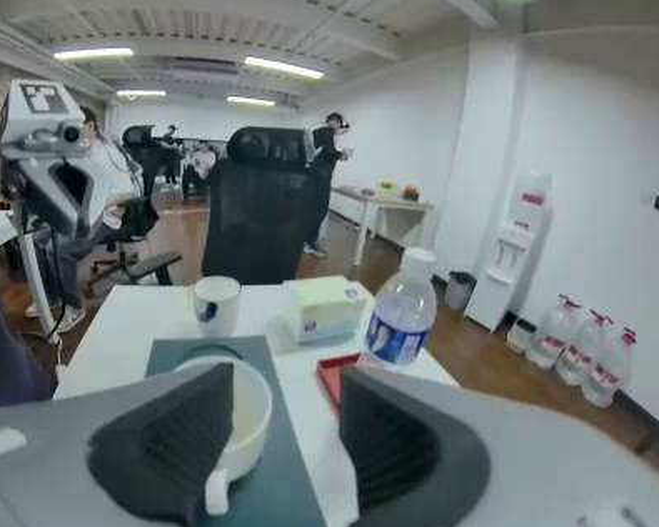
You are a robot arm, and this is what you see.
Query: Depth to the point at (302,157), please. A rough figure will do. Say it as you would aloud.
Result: nine hundred forty-four millimetres
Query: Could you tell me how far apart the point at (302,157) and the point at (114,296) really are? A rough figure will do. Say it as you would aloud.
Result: eight hundred eight millimetres
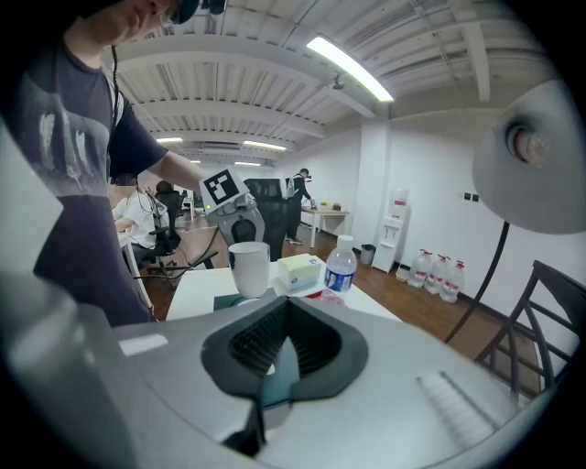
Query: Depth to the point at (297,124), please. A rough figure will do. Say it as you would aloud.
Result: two thousand eight hundred thirty-eight millimetres
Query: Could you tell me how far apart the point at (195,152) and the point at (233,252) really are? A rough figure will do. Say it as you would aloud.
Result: five thousand nine hundred twenty-six millimetres
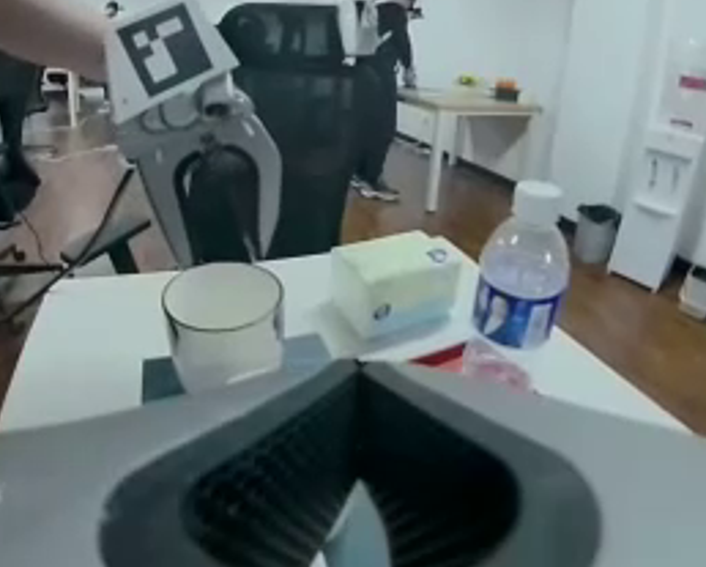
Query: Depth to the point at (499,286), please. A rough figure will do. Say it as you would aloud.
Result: two hundred seventy-nine millimetres
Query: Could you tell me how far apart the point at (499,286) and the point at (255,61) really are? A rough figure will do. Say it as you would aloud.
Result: nine hundred twenty-two millimetres
